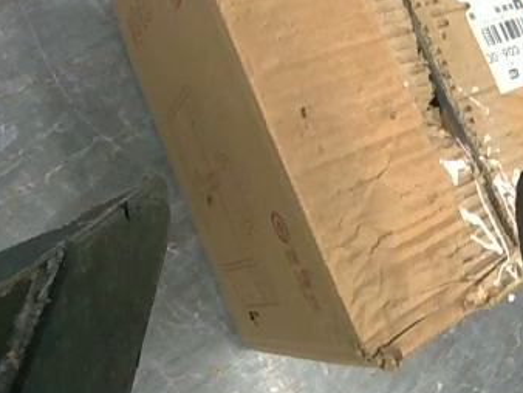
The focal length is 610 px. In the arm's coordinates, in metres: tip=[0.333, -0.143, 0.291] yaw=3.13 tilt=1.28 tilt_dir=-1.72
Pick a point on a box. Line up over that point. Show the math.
Box: at (321, 71)
Going straight down, the gripper lands at: (164, 291)
Error right in the image ~ 0.031 m
Error up in the image ~ 0.078 m
Image right, in the arm's axes = (cos(yaw), sin(yaw)) = (cos(3.13), sin(3.13)) = (-1.000, 0.012)
Image up, in the arm's axes = (-sin(yaw), cos(yaw)) = (-0.012, -1.000)
Move = error right * image right + error up * image up = 0.031 * (-1.000, 0.012) + 0.078 * (-0.012, -1.000) = (-0.032, -0.078) m
New position = tip + move = (0.333, -0.143) + (-0.032, -0.078) = (0.301, -0.221) m
Length of the move = sqrt((-0.032)**2 + (-0.078)**2) = 0.084 m
Lined up already (within 0.02 m)? 0.084 >= 0.02, so no
